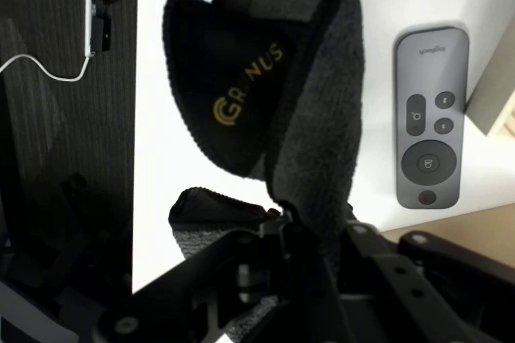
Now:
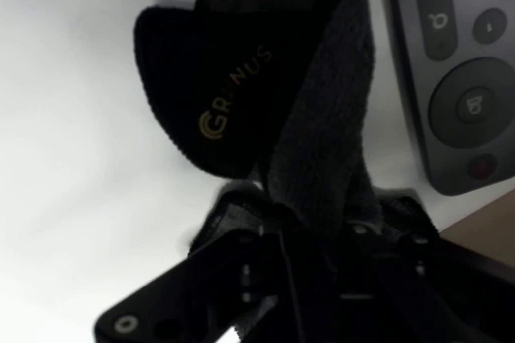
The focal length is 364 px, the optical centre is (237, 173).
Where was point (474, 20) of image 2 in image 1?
[435, 120]
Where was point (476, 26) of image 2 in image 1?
[436, 123]
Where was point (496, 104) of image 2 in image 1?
[440, 166]
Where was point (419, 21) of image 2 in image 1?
[406, 113]
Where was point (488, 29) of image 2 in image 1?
[443, 127]
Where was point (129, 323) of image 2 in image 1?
on the gripper
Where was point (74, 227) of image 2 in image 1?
[206, 162]
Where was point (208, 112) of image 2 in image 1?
moved
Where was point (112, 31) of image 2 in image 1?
hidden
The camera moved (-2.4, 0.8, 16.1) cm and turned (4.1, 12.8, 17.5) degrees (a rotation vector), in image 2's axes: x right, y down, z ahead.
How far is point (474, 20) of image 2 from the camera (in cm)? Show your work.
Same point in image 1: (435, 120)
Lens distortion: small
Corrected for the turn = (435, 120) rotated by (-4.1, -12.8, -17.5) degrees = (321, 109)
Disparity in x = 321 − 474 = -153 px
Pixels from centre = 321 − 237 = 84 px
Depth = (focal length × move right − pixels from centre × move ahead) ÷ disparity = (364 × (-2.4) − 84 × 16.1) ÷ (-153) = (-873.6 − 1352.4) ÷ (-153) = -2226 ÷ (-153) = 14.5 cm
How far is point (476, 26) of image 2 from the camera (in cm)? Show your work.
Same point in image 1: (436, 123)
Lens distortion: small
Corrected for the turn = (436, 123) rotated by (-4.1, -12.8, -17.5) degrees = (322, 112)
Disparity in x = 322 − 476 = -154 px
Pixels from centre = 322 − 237 = 85 px
Depth = (focal length × move right − pixels from centre × move ahead) ÷ disparity = (364 × (-2.4) − 85 × 16.1) ÷ (-154) = (-873.6 − 1368.5) ÷ (-154) = -2242.1 ÷ (-154) = 14.6 cm
